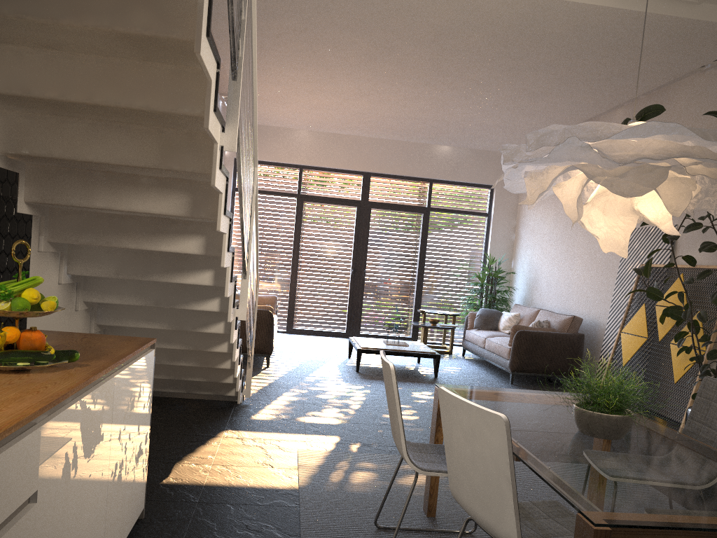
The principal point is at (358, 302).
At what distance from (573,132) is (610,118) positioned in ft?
21.4

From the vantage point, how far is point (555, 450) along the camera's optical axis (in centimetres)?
228

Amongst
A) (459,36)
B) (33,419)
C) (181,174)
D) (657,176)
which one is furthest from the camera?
(459,36)

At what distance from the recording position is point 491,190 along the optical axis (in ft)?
36.1

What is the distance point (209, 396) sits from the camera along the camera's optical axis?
5542mm

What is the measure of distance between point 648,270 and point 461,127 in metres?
4.14

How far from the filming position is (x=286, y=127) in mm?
10445

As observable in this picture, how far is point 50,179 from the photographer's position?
2.77 m

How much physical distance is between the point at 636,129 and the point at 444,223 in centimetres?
906

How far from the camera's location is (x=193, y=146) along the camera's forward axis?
8.33ft

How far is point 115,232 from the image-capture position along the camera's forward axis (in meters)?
3.09

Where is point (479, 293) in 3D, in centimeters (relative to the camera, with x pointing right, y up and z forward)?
(198, 15, 1015)

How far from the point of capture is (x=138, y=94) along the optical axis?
222cm

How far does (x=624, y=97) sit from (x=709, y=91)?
976 millimetres

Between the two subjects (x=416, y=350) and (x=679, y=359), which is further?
(x=416, y=350)

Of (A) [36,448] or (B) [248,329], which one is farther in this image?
(B) [248,329]

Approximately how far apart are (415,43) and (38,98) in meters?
4.32

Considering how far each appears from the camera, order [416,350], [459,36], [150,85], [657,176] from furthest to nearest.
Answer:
[416,350]
[459,36]
[150,85]
[657,176]

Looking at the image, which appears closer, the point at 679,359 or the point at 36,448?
the point at 36,448

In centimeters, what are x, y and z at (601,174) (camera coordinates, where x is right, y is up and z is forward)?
(87, 46, 223)

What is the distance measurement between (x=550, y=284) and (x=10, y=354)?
8421 millimetres

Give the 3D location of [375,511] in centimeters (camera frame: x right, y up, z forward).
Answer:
(9, -113, 335)

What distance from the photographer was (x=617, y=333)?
23.4 ft
